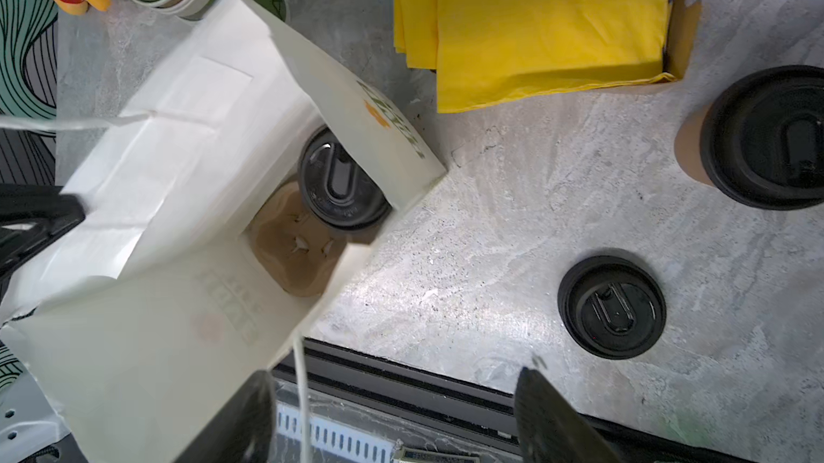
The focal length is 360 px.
the black lid at (788, 132) position wrt fingertips: 25.3cm to the right, 1.2cm up and 15.5cm forward
